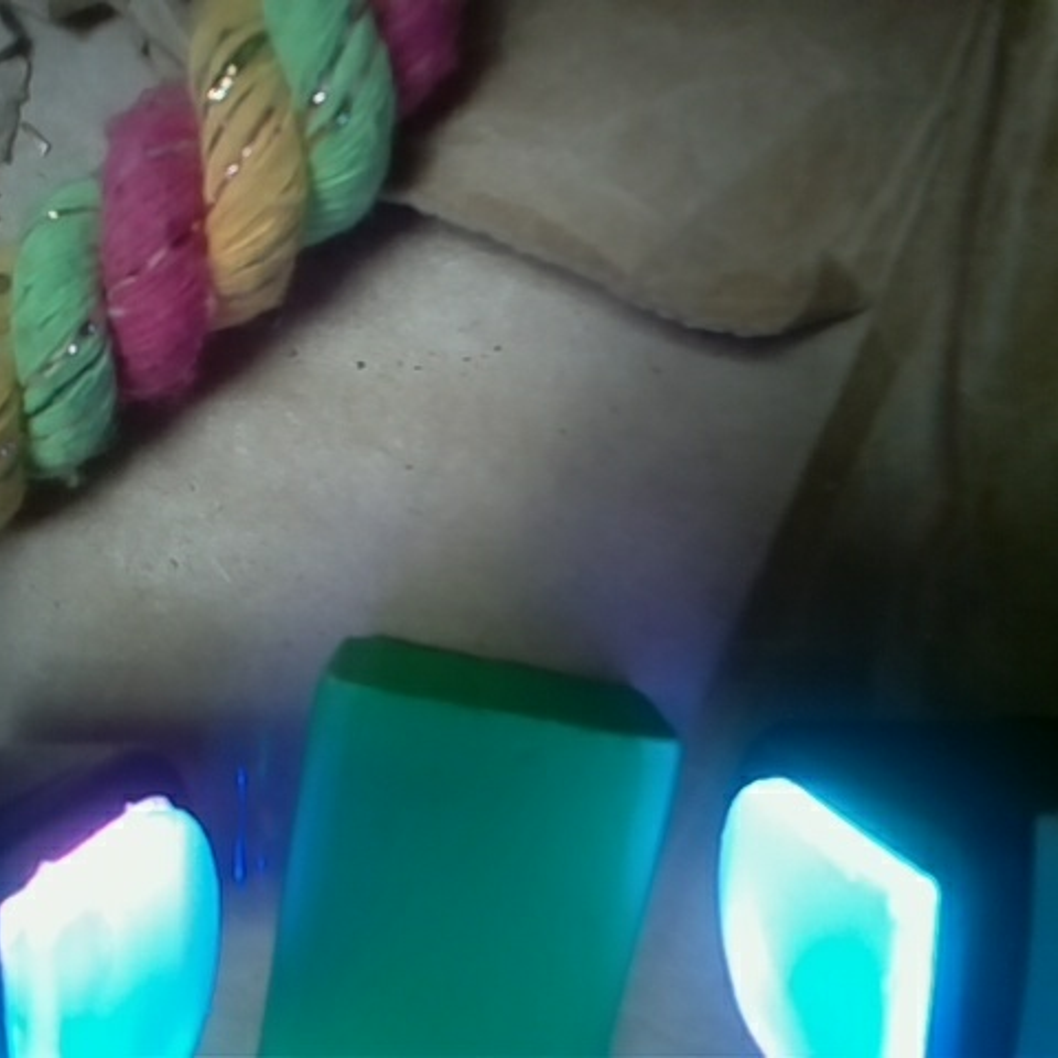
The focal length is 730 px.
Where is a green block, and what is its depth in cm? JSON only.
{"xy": [483, 814], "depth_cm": 5.8}
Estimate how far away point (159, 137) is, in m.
0.053
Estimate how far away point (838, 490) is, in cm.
6.8
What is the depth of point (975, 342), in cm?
6.5
